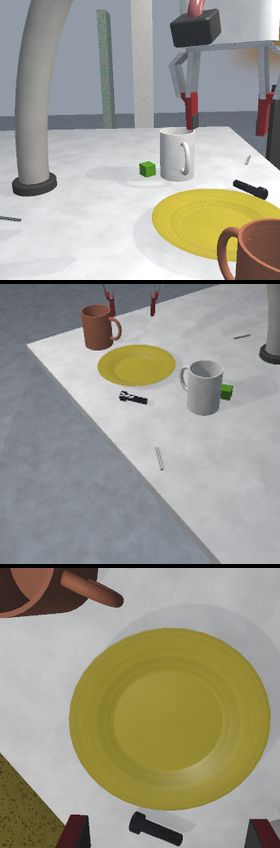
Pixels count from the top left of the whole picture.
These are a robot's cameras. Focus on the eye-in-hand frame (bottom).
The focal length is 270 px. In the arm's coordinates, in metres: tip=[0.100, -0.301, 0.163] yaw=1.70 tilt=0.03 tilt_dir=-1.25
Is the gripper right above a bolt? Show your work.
Bolt: at (153, 829)
Spot straight below the gripper: (164, 720)
Error right in the picture ≈ -0.009 m
Error up in the picture ≈ -0.142 m
Picture right, in the arm's axes = (cos(yaw), sin(yaw)) = (cos(1.70), sin(1.70)) = (-0.129, 0.992)
Picture up, in the arm's axes = (-sin(yaw), cos(yaw)) = (-0.992, -0.129)
Move = error right × picture right + error up × picture up = -0.009 × (-0.129, 0.992) + (-0.142) × (-0.992, -0.129) = (0.142, 0.009) m
Target = tip + move = (0.100, -0.301) + (0.142, 0.009) = (0.242, -0.292) m
Distance to move = √(0.142² + 0.009²) = 0.142 m
Lined up (within 0.02 m)? 0.142 ≥ 0.02, so no
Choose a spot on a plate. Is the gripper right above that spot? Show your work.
Plate: at (170, 719)
Spot straight below the gripper: (164, 720)
Error right in the picture ≈ 0.006 m
Error up in the picture ≈ 0.001 m
Picture right, in the arm's axes = (cos(yaw), sin(yaw)) = (cos(1.70), sin(1.70)) = (-0.129, 0.992)
Picture up, in the arm's axes = (-sin(yaw), cos(yaw)) = (-0.992, -0.129)
Move = error right × picture right + error up × picture up = 0.006 × (-0.129, 0.992) + 0.001 × (-0.992, -0.129) = (-0.002, 0.006) m
Target = tip + move = (0.100, -0.301) + (-0.002, 0.006) = (0.098, -0.295) m
Distance to move = √((-0.002)² + 0.006²) = 0.006 m
Lined up (within 0.02 m)? 0.006 < 0.02, so yes
